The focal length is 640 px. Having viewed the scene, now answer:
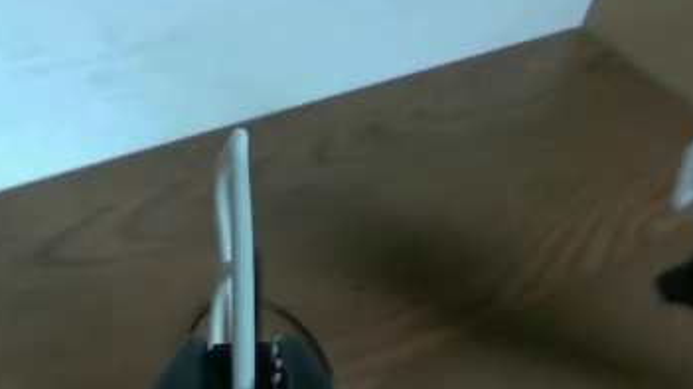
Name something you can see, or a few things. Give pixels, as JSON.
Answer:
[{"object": "white cable", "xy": [235, 224]}]

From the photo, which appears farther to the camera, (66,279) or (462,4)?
(462,4)

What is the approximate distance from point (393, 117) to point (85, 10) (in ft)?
1.401

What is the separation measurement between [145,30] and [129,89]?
72 mm

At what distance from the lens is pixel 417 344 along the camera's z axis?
0.625 meters

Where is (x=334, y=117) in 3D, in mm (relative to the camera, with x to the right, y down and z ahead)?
(-18, -100, 832)

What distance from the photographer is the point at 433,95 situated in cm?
90.2

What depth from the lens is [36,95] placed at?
58.9 centimetres

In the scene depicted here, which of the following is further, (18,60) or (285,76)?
(285,76)

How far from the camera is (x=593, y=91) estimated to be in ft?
3.218

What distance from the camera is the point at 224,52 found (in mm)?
694

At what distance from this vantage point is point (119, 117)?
2.187 feet

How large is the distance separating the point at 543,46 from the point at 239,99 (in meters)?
0.534

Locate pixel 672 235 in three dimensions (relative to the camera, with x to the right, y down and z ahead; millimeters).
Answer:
(364, 44, 799)

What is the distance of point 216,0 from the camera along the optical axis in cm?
64.2

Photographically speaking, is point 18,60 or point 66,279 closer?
point 18,60

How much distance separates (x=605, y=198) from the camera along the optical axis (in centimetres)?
82.1
